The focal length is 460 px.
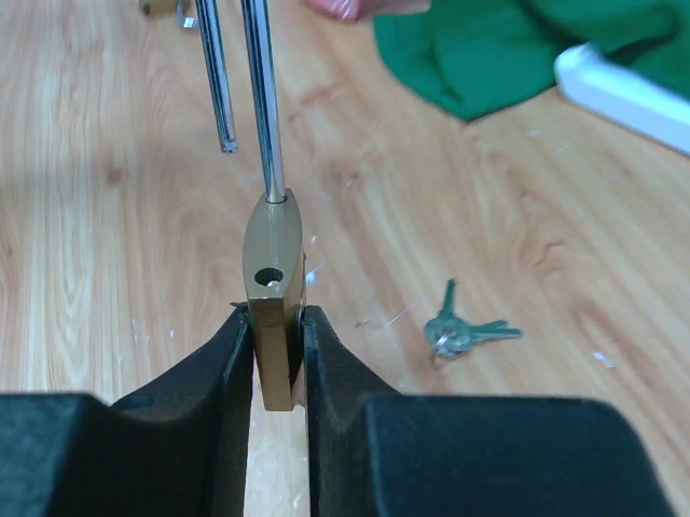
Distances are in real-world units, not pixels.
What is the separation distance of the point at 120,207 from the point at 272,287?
24.5cm

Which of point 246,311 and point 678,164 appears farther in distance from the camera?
point 678,164

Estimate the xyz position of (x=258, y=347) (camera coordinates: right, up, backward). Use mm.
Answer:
(-23, -24, -122)

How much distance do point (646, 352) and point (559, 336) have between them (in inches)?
1.62

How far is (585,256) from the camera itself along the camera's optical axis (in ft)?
0.922

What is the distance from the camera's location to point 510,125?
1.119 feet

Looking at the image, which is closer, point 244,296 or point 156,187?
point 244,296

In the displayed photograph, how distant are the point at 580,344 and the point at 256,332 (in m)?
0.198

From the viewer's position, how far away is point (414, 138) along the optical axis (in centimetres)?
33.8

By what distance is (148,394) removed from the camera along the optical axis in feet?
0.245

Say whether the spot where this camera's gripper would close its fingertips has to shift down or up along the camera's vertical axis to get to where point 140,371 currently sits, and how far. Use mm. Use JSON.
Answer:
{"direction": "down", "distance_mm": 44}

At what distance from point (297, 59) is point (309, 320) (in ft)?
1.081

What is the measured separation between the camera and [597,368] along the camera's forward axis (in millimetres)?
245

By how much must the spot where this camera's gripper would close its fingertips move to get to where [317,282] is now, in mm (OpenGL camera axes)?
(3, 4, -127)

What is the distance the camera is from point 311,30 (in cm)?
41.8

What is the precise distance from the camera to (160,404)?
7.0cm

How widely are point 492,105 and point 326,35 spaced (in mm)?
167

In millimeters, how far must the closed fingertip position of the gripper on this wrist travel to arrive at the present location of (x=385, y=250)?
148

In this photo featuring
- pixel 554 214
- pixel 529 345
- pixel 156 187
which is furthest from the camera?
pixel 156 187

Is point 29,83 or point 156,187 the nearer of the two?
point 156,187

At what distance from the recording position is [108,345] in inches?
10.06

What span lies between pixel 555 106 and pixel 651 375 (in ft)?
0.655

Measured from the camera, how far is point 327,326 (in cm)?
12.2

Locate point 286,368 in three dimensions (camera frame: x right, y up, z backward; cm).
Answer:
(-1.6, -3.0, -12.7)

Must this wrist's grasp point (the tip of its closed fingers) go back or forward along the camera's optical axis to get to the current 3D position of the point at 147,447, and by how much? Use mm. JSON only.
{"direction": "back", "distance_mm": 104}

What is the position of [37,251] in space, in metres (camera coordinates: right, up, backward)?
(-0.208, 0.005, -0.293)

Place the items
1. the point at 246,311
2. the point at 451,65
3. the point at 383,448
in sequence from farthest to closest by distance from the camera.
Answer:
1. the point at 451,65
2. the point at 246,311
3. the point at 383,448
